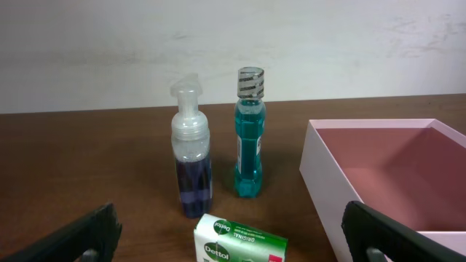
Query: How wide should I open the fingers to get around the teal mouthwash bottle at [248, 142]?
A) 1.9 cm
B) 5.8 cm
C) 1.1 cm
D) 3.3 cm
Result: D) 3.3 cm
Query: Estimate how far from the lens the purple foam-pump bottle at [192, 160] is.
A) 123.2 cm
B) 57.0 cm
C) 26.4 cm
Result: C) 26.4 cm
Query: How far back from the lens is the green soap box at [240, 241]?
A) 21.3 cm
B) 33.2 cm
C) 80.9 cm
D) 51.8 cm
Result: A) 21.3 cm
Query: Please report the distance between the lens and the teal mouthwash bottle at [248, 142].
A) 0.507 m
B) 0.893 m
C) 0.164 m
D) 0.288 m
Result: D) 0.288 m
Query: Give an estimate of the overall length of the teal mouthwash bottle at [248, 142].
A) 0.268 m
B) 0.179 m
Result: B) 0.179 m
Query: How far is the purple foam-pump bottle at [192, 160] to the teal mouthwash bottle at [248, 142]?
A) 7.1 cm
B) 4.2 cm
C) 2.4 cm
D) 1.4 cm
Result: A) 7.1 cm
